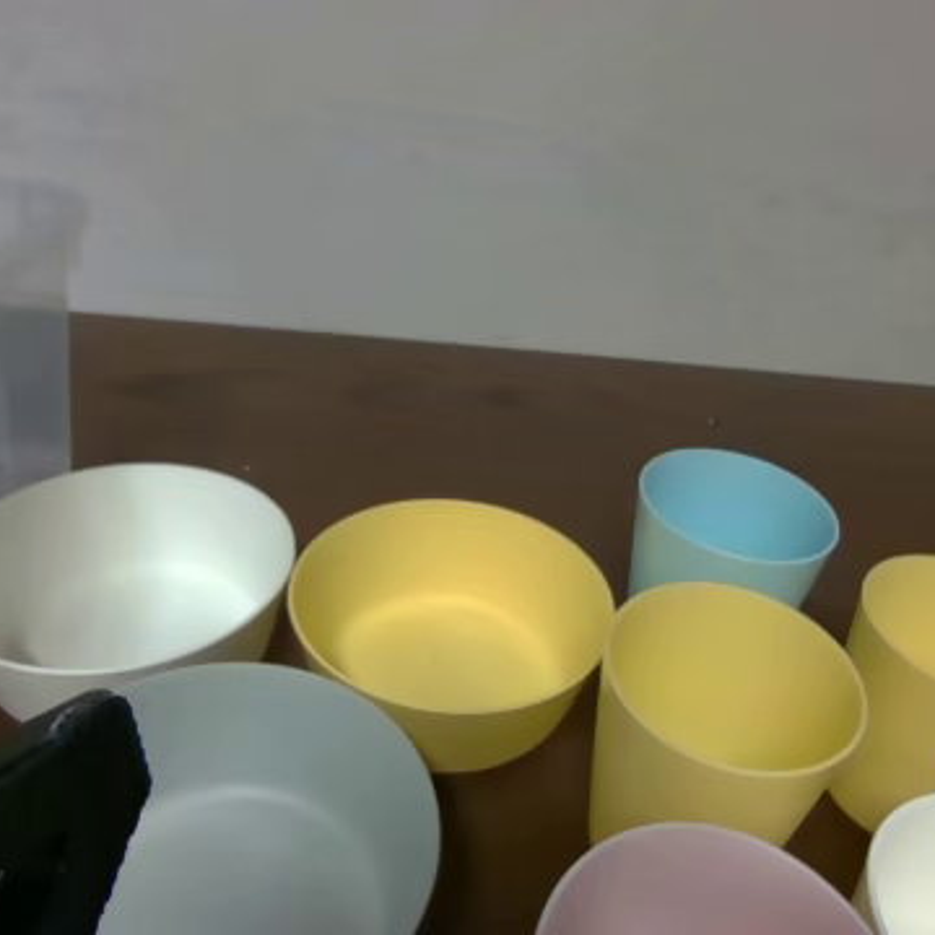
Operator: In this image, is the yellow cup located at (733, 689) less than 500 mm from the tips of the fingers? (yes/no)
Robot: Yes.
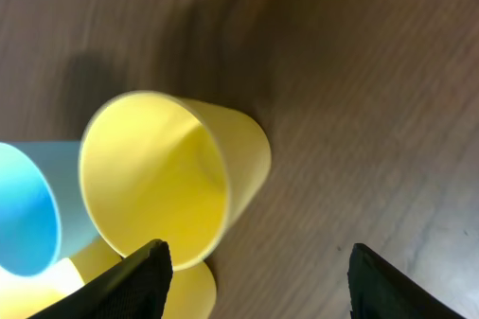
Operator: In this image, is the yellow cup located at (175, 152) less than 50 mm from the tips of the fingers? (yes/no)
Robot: No.
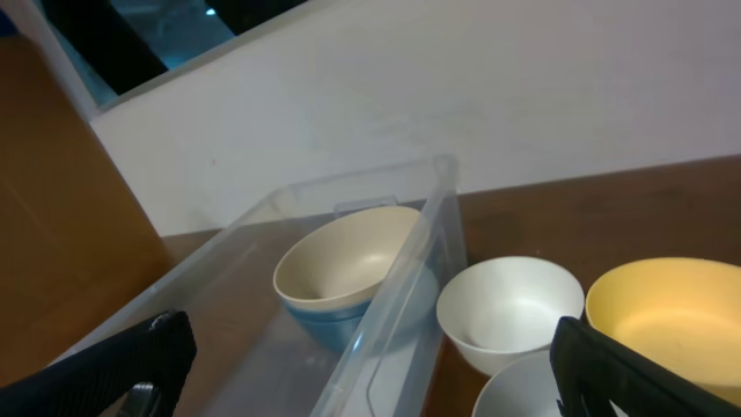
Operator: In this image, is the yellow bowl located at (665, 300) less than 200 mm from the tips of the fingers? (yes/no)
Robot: No.
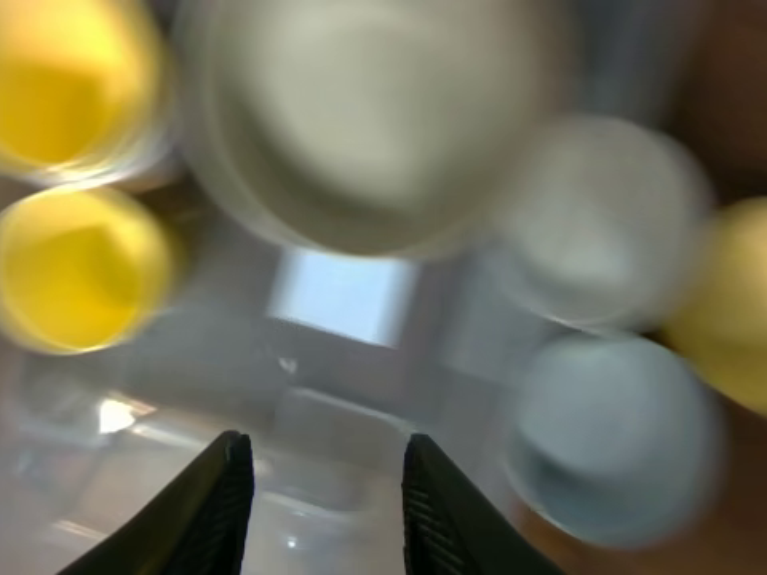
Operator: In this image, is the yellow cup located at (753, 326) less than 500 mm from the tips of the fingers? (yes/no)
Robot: Yes.
